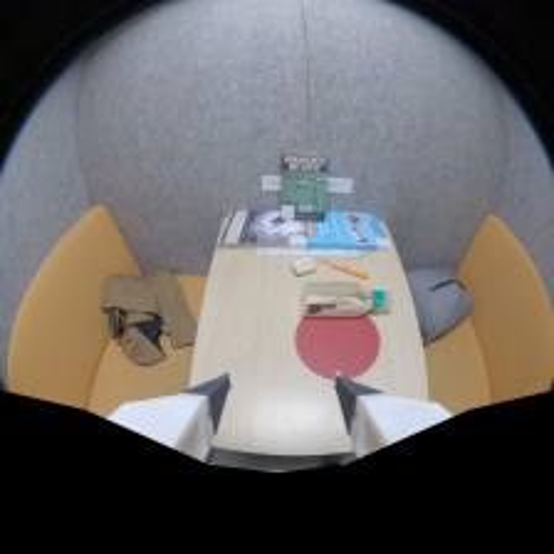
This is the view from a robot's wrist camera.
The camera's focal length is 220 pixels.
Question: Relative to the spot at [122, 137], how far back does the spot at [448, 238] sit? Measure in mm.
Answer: 239 millimeters

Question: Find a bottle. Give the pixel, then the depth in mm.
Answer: [342, 300], 408 millimeters

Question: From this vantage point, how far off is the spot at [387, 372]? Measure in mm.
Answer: 345 millimeters

